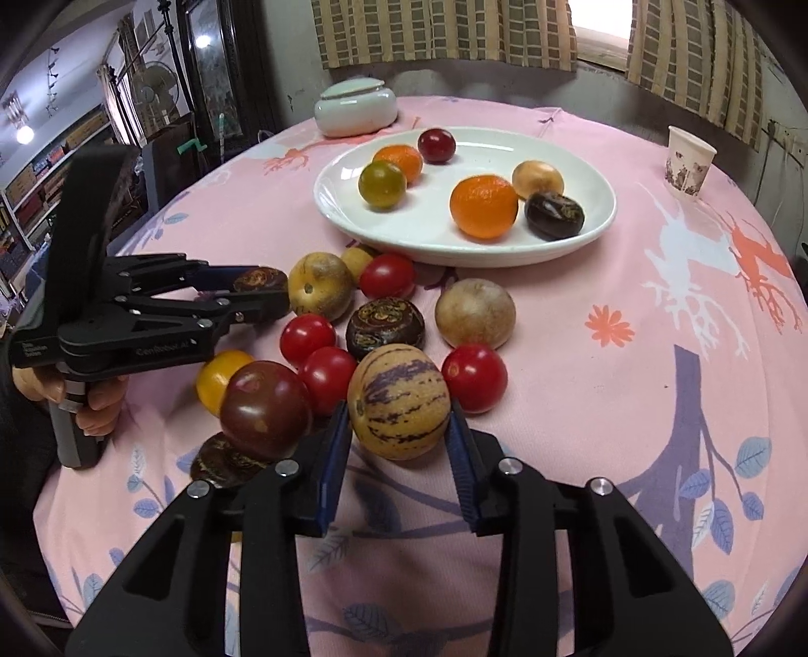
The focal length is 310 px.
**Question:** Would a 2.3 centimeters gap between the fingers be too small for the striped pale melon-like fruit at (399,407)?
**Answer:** Yep

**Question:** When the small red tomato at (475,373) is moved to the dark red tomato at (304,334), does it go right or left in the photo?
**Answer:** Left

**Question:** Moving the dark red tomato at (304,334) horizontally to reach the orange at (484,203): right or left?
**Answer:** Right

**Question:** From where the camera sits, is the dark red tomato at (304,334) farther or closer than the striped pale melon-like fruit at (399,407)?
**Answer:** Farther

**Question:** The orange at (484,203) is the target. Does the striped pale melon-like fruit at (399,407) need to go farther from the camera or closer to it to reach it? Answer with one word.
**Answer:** Farther

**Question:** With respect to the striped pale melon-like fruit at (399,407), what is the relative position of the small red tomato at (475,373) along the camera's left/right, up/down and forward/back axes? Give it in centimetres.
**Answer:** 3.1 centimeters right, 0.8 centimeters up and 2.2 centimeters forward

